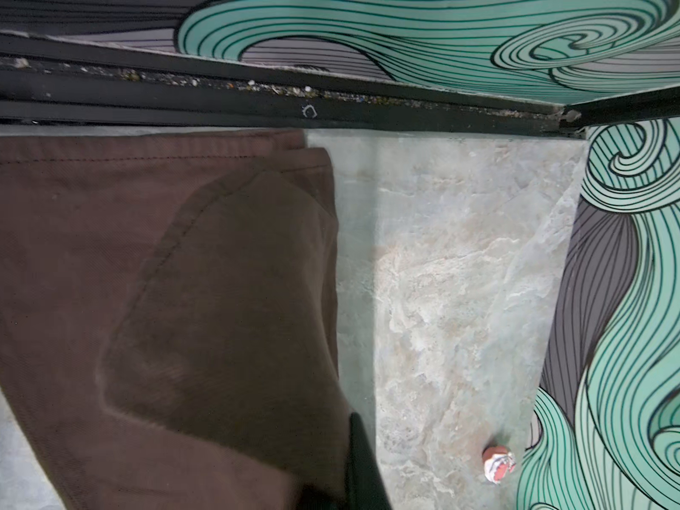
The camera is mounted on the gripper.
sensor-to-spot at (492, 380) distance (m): 0.45
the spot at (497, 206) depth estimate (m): 0.36
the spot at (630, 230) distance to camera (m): 0.42
